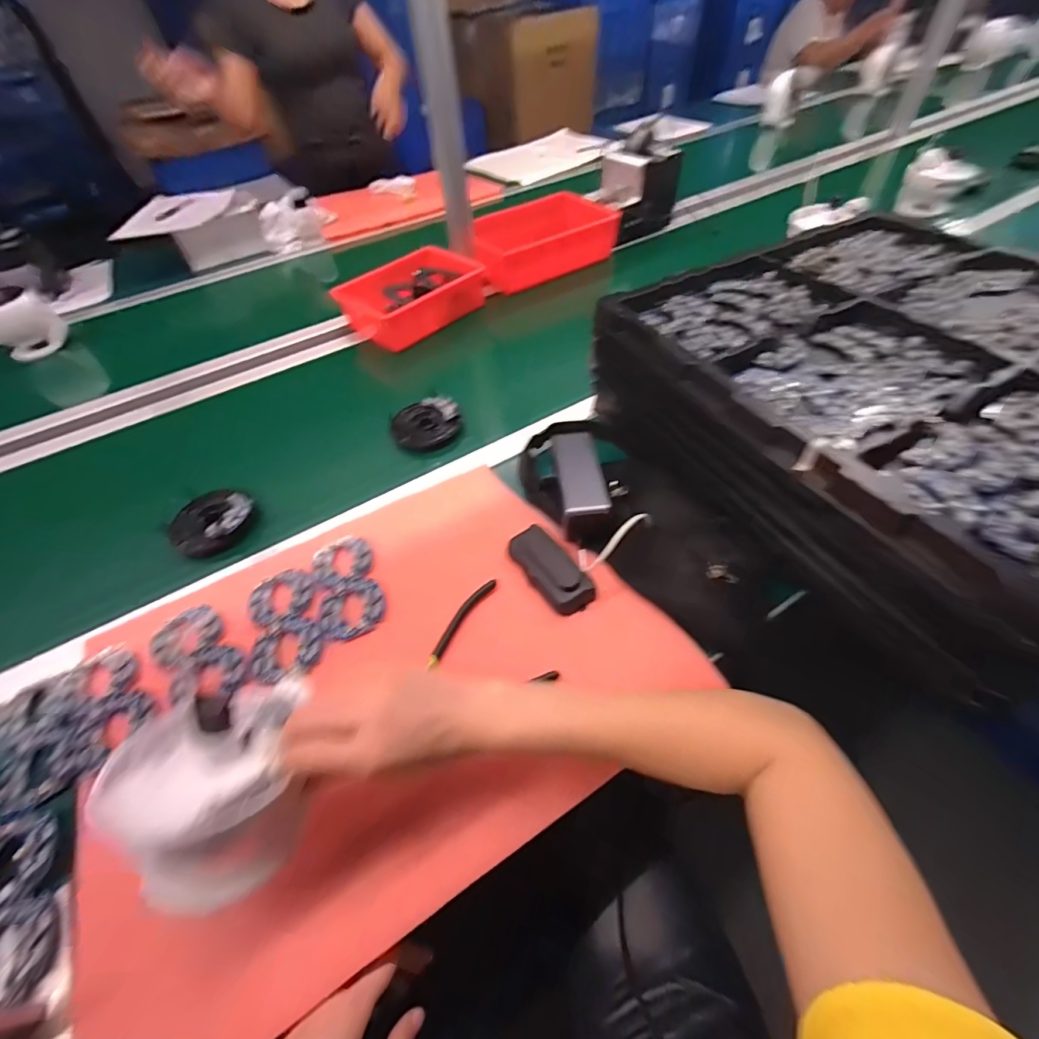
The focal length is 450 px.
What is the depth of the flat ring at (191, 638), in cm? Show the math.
Endpoints: (151, 638), (221, 638)
Physical span ~ 7.1 cm
Span in the image = 221 - 151 = 70 px
Distance from the camera = focal length * physical span / span in the image = 450 * 7.1 / 70 = 45.6 cm
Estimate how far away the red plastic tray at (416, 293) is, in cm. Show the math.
Endpoints: (350, 326), (483, 266)
Physical span ~ 28.1 cm
Span in the image = sqrt((483 - 350)**2 + (326 - 266)**2) = 146 px
Distance from the camera = focal length * physical span / span in the image = 450 * 28.1 / 146 = 86.6 cm
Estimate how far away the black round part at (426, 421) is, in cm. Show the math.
Endpoints: (389, 426), (463, 426)
Physical span ~ 11.0 cm
Span in the image = 463 - 389 = 74 px
Distance from the camera = focal length * physical span / span in the image = 450 * 11.0 / 74 = 66.9 cm
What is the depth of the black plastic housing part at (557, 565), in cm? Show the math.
Endpoints: (519, 533), (585, 608)
Physical span ~ 10.4 cm
Span in the image = sqrt((585 - 519)**2 + (608 - 533)**2) = 100 px
Distance from the camera = focal length * physical span / span in the image = 450 * 10.4 / 100 = 46.8 cm
